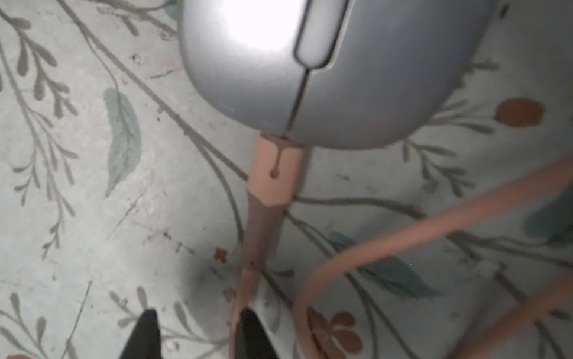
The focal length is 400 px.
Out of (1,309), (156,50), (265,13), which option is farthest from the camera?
(1,309)

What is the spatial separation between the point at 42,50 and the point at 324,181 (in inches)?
3.04

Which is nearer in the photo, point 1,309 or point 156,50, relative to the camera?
point 156,50

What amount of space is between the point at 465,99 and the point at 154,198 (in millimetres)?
77

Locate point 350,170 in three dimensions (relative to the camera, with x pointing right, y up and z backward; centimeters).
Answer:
(1.4, 0.3, -10.1)

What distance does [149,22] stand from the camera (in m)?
0.087

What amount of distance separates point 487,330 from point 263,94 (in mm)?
80

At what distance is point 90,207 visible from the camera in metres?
0.102

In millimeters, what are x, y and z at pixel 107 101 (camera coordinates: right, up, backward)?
(-45, 18, -93)

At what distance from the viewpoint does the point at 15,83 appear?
0.296ft

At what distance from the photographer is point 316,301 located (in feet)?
0.367

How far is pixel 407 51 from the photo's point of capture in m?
0.072

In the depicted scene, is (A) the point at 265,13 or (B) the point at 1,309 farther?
(B) the point at 1,309

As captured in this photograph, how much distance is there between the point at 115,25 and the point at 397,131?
0.219ft

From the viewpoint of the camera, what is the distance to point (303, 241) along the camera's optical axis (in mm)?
106

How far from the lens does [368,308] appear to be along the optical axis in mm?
113

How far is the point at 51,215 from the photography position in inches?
4.03
